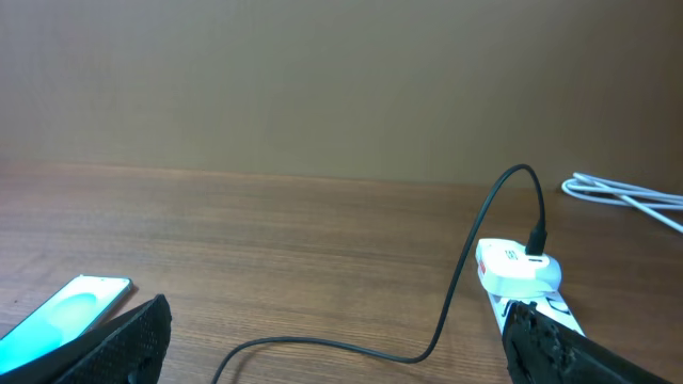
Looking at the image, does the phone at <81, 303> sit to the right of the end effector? no
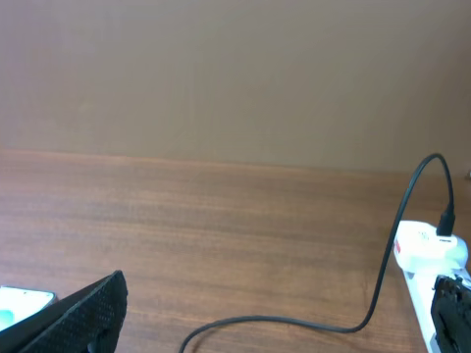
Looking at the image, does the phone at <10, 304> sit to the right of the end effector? no
